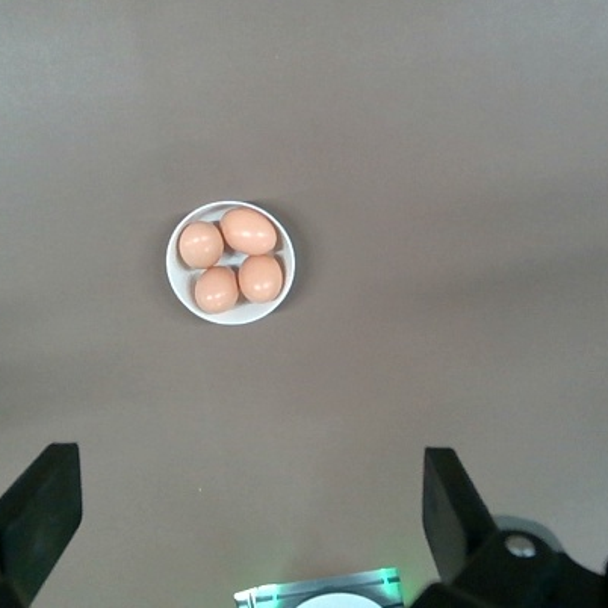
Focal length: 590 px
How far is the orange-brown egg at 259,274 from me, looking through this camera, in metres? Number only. 0.542
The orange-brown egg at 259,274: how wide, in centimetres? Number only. 4.1
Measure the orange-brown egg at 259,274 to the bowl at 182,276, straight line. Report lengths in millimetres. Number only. 75
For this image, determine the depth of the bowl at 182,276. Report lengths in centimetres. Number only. 55.5
